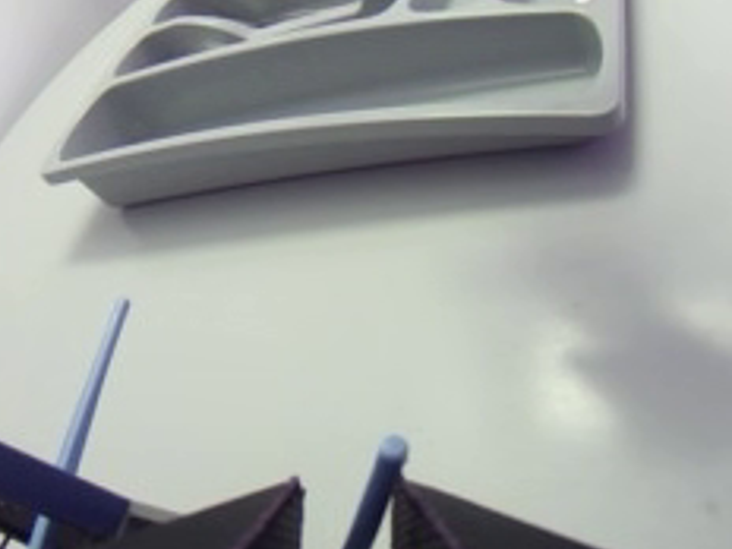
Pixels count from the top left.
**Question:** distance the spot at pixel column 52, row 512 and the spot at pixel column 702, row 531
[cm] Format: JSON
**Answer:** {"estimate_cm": 19}

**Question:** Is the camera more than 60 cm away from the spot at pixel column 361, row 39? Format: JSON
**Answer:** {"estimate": false}

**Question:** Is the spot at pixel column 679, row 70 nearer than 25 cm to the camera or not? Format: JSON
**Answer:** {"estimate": false}

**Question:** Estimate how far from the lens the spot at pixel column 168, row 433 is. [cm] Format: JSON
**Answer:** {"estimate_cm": 33}

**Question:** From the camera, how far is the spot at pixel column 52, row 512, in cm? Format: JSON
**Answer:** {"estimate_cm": 13}

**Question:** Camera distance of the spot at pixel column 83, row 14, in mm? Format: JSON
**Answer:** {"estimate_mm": 851}

